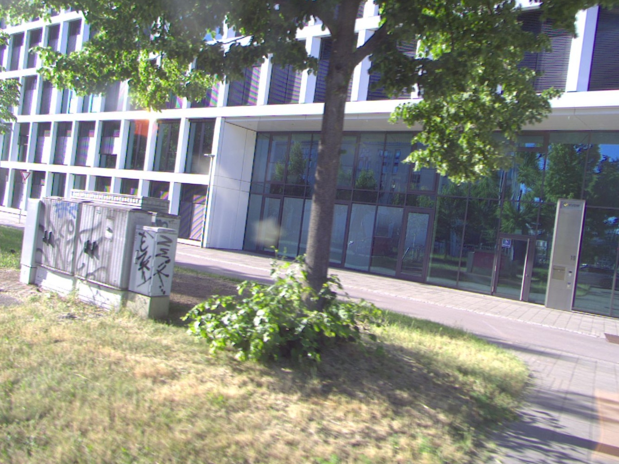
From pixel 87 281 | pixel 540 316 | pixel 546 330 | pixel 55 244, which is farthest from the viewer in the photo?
pixel 540 316

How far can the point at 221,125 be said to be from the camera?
23.4 metres

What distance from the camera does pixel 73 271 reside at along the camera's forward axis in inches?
274

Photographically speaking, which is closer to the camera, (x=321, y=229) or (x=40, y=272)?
(x=321, y=229)

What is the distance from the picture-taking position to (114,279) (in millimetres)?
6309

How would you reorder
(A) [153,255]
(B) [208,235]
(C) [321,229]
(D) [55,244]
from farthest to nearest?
1. (B) [208,235]
2. (D) [55,244]
3. (A) [153,255]
4. (C) [321,229]

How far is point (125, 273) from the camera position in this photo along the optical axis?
628 cm

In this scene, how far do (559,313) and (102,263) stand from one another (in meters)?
13.8

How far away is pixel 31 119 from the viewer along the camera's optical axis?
112ft

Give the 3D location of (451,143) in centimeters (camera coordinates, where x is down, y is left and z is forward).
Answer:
(-112, -187, 598)

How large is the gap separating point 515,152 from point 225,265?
13.3 metres

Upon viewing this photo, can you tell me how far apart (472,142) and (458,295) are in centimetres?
1112

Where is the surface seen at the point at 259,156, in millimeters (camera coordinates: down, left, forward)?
(-4056, 2789, 25476)

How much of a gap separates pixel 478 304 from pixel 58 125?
101ft

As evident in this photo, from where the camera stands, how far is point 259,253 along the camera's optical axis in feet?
79.9

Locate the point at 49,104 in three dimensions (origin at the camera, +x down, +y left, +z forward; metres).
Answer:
(-8.84, 18.72, 33.34)

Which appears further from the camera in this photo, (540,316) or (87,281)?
(540,316)

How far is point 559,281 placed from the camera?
1562 centimetres

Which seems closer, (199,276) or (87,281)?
(87,281)

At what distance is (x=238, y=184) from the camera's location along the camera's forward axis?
2443 cm

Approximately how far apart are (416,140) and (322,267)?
2.27 meters

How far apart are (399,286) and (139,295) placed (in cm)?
1244

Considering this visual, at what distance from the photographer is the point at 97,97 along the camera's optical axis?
6.13 metres
